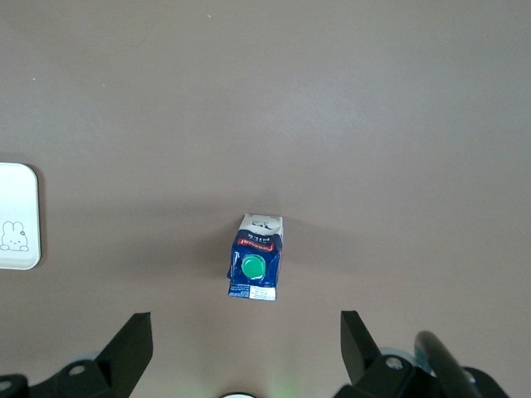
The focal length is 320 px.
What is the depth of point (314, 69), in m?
0.593
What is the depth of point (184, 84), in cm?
60.3
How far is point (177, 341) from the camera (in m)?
0.689
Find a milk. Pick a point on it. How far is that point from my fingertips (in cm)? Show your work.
Where the fingertips would meet: at (246, 317), depth ≈ 16.4 cm
Milk: at (255, 268), depth ≈ 45.4 cm
Ahead = object depth - fingertip depth = 45.4 - 16.4 = 29.0 cm
Right of the fingertips ≈ -0.6 cm
Down from the fingertips ≈ 3.6 cm
Distance = √(ahead² + right² + down²) = √(29.0² + (-0.6)² + 3.6²) = 29.2 cm
